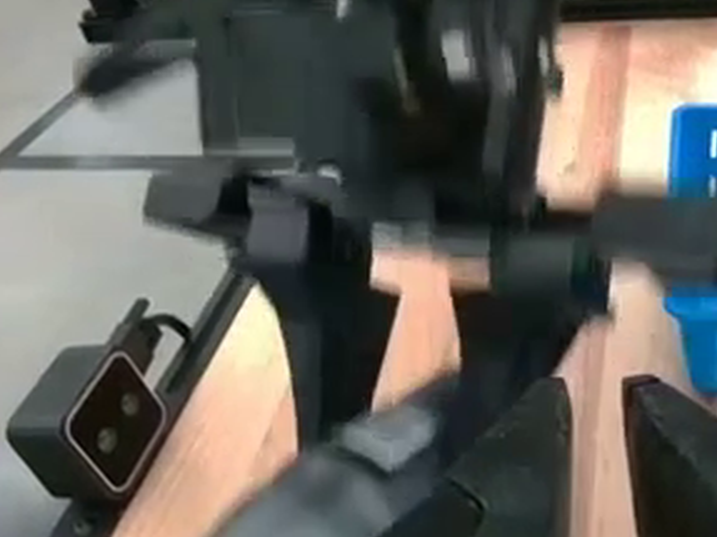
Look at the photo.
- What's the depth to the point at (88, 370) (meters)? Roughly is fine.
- 0.33 meters.
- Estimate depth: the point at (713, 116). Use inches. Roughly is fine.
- 14 inches.
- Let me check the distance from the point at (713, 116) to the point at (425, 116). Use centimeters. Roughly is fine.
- 24 centimeters.
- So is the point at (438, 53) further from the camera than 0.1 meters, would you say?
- Yep.
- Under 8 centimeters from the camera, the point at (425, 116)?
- Nope.
